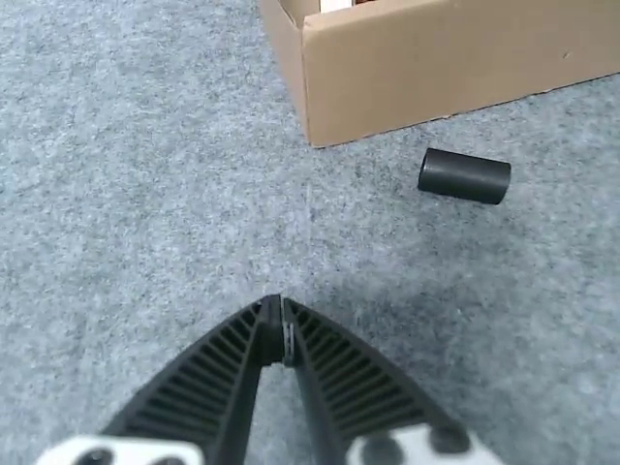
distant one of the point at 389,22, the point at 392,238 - The point at 392,238.
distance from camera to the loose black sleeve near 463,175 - 179 millimeters.
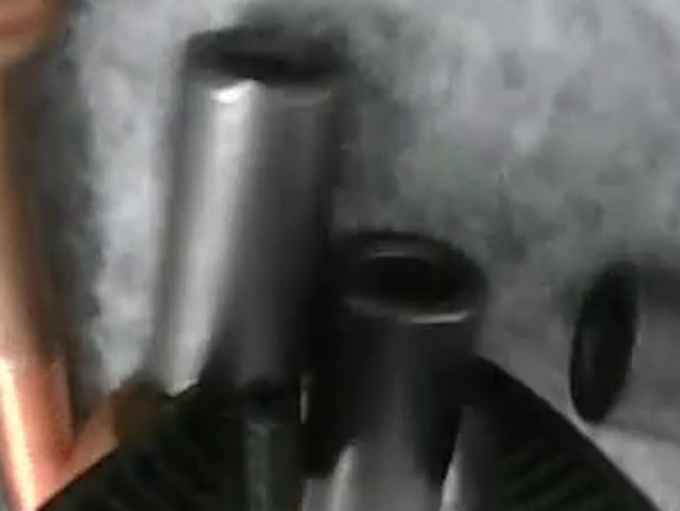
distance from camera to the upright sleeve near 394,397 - 105 millimeters.
